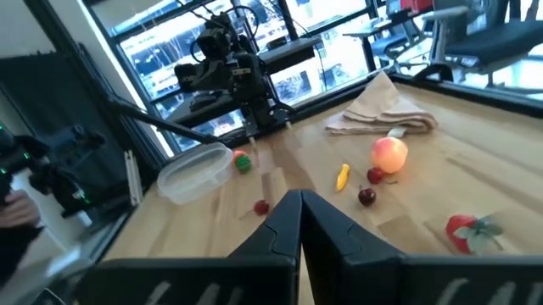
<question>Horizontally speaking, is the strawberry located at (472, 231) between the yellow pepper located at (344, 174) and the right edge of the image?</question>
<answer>yes</answer>
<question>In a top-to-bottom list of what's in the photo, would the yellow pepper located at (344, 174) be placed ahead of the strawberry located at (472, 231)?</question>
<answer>yes</answer>
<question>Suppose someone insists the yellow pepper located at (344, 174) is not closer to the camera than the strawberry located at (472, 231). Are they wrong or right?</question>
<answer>right</answer>
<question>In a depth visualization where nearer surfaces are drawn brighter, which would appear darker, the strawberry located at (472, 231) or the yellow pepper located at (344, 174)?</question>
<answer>the yellow pepper</answer>
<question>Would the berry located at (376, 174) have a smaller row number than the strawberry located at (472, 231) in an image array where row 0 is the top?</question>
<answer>yes</answer>
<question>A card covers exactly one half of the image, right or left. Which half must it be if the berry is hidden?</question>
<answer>right</answer>
